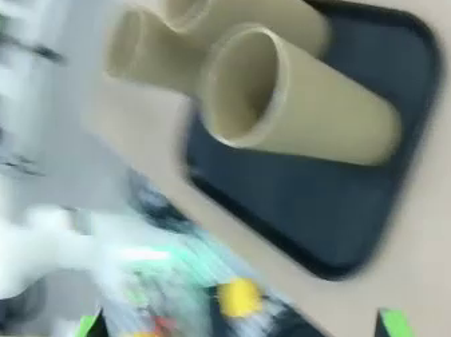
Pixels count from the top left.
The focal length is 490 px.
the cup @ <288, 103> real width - 74 millimeters
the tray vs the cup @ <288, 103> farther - the tray
